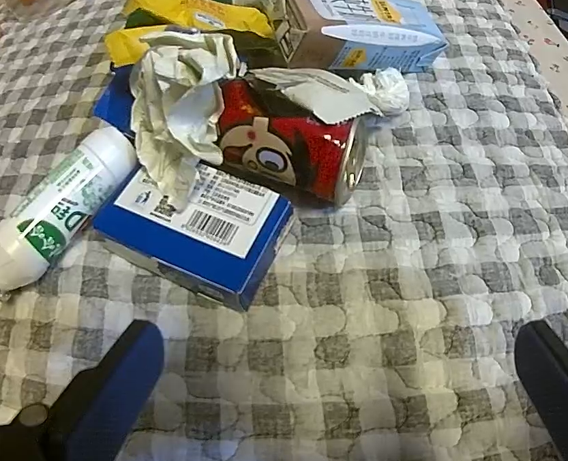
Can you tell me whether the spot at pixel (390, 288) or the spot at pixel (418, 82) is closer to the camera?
the spot at pixel (390, 288)

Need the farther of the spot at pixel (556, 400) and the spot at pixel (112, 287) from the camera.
the spot at pixel (112, 287)

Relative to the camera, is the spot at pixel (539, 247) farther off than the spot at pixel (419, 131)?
no

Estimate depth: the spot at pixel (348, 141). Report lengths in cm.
19.2 centimetres

